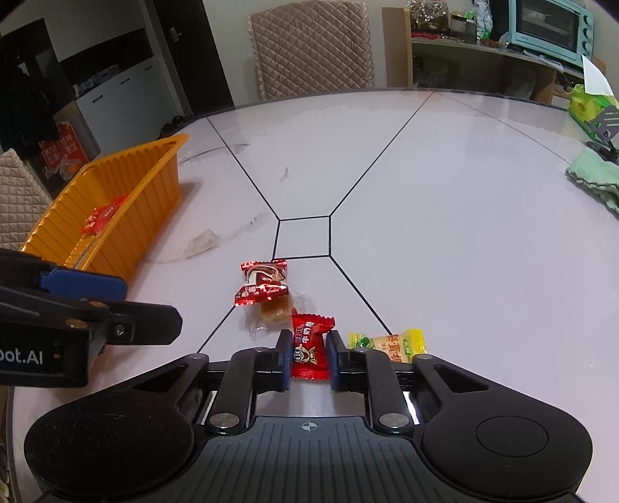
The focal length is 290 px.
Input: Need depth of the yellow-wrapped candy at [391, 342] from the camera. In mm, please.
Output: 155 millimeters from the camera.
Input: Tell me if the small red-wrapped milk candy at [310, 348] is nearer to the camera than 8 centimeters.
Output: No.
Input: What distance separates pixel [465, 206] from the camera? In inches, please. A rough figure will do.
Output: 9 inches, roughly.
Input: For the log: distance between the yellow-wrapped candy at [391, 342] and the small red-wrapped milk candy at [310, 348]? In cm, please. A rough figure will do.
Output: That's roughly 5 centimeters.
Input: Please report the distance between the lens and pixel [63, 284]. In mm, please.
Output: Pixel [63, 284] sits about 116 millimeters away.
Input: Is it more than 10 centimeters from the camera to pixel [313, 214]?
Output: Yes.
